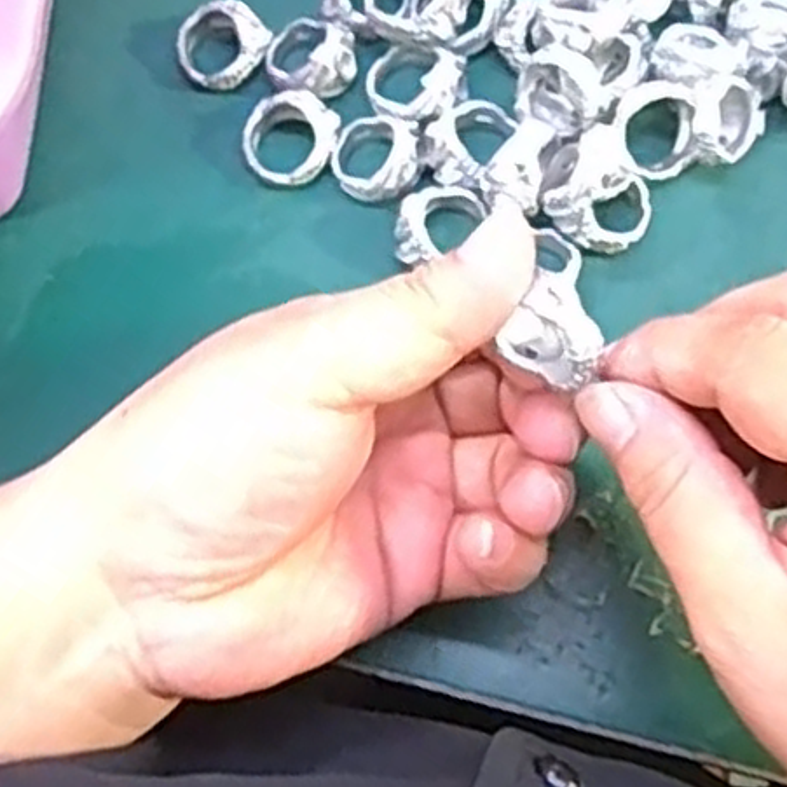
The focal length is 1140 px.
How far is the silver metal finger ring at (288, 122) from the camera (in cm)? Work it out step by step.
Endpoints: (241, 138), (338, 138)
True size ≈ 2.8 cm
Apparent size = 338 − 241 = 97 px
Distance = focal length × true size / apparent size = 1140 × 2.8 / 97 = 32.9 cm
